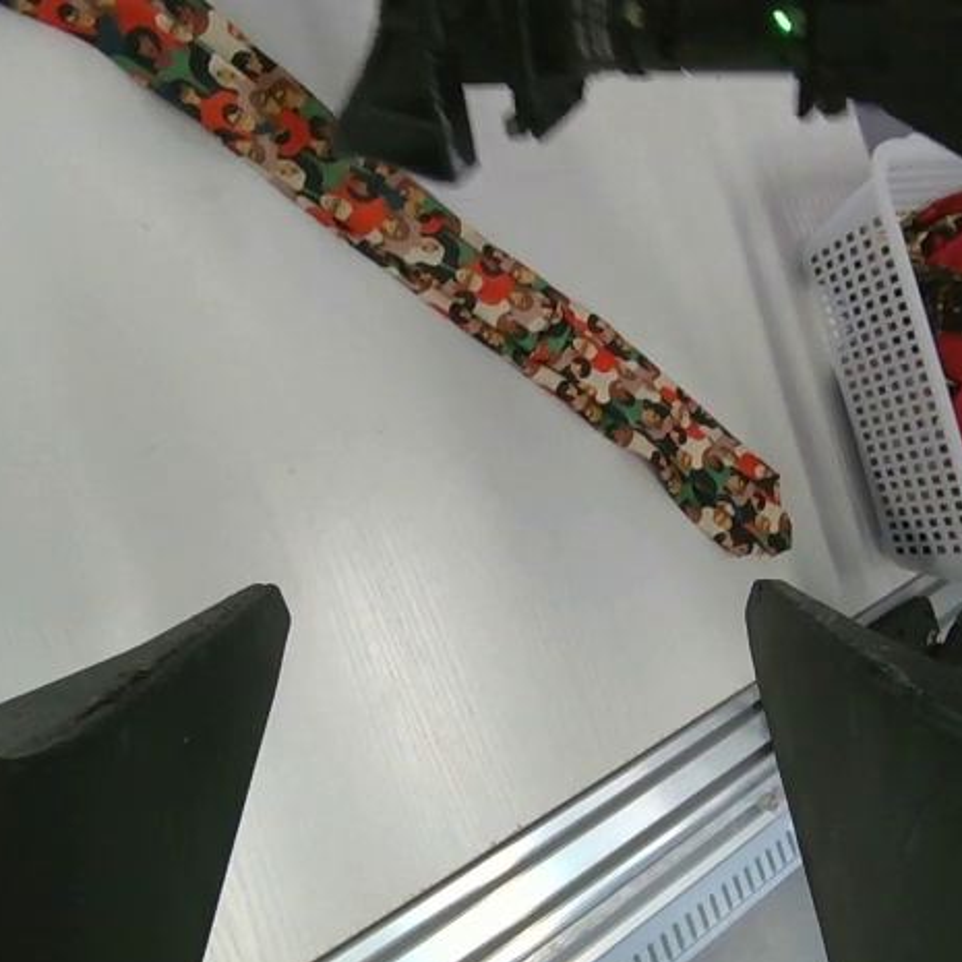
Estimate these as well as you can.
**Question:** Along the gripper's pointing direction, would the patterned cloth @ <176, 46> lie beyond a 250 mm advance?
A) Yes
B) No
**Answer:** A

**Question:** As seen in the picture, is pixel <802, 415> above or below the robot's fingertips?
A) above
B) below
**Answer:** A

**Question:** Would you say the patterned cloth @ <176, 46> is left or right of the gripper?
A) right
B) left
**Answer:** B

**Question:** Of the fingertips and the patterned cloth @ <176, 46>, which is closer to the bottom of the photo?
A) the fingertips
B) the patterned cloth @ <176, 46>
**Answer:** A

